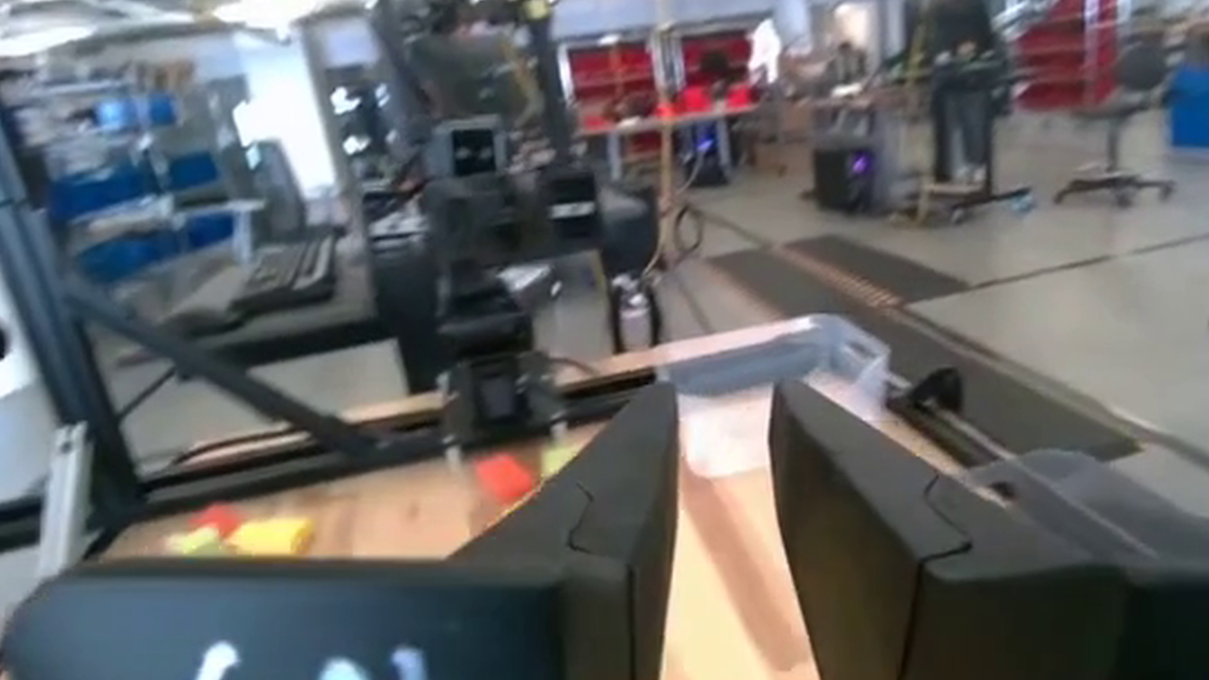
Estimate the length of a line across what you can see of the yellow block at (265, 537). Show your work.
Physical span ≈ 6.5 cm
Edge pixels: (231, 537), (309, 537)
Span in pixels = 309 - 231 = 78 px
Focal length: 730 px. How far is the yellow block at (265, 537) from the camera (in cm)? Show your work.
Depth = focal length * physical span / span in pixels = 730 * 6.5 / 78 = 60.8 cm
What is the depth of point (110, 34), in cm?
431.4
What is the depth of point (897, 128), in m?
5.392
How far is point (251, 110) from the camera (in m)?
4.535
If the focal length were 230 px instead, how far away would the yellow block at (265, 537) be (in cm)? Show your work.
Depth = focal length * physical span / span in pixels = 230 * 6.5 / 78 = 19.2 cm
